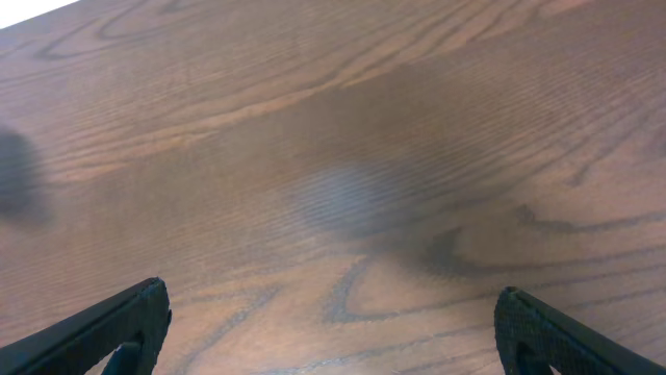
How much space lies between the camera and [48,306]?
313 millimetres

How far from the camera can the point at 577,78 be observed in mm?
321

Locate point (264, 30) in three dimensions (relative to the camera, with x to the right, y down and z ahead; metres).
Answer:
(-0.082, -0.195, 0.422)

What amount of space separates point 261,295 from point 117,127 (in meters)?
0.28

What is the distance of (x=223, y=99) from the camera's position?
15.14 inches

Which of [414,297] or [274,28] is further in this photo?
[274,28]

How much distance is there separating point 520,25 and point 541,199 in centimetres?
20.2

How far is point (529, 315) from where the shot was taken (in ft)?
0.26

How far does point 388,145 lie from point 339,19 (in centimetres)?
18.9

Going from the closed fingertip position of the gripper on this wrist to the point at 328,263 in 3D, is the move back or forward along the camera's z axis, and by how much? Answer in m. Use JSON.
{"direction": "forward", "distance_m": 0.191}

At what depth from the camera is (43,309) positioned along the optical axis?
31.3 cm

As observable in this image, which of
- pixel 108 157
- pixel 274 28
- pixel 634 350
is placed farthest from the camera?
pixel 274 28

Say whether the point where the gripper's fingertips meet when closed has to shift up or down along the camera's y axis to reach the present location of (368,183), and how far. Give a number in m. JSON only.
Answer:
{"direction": "up", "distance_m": 0.037}

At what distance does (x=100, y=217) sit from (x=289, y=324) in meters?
0.23

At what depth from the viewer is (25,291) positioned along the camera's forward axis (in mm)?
324

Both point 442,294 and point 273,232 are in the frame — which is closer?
point 442,294

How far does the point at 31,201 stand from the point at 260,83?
0.935 ft

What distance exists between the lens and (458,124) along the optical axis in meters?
0.32

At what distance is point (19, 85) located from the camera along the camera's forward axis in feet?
1.51

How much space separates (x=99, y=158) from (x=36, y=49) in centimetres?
26.0

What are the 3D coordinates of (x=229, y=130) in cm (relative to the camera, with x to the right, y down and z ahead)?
(-10.8, -6.0, 36.4)

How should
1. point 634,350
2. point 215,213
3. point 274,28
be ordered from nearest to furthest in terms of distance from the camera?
point 634,350 → point 215,213 → point 274,28

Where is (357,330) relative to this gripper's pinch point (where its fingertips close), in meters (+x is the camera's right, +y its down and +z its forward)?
(0.021, 0.077, 0.166)

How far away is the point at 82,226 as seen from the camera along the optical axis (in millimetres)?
345

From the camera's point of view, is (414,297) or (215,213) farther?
(215,213)

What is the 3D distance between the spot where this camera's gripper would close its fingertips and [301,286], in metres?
0.19

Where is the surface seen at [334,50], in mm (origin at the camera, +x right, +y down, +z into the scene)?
(5, -156, 388)
